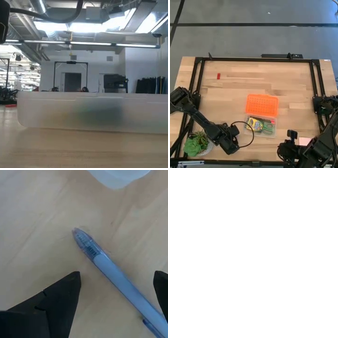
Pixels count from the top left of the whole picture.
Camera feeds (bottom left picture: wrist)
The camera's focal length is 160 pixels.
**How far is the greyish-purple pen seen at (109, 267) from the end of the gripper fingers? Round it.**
roughly 0.01 m

